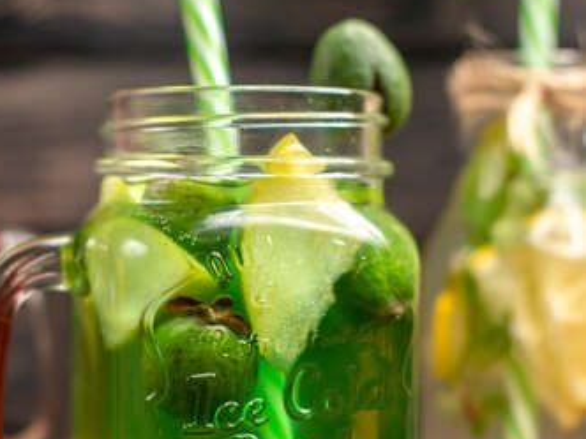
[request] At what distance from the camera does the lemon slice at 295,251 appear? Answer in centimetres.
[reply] 50.2 centimetres
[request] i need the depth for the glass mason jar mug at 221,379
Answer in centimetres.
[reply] 49.5 centimetres
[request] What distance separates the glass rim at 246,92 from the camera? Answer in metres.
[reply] 0.510 metres
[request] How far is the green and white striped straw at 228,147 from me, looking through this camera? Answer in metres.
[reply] 0.510 metres
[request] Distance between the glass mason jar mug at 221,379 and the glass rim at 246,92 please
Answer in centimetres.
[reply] 6.7 centimetres
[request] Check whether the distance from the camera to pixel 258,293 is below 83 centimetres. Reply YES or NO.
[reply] YES
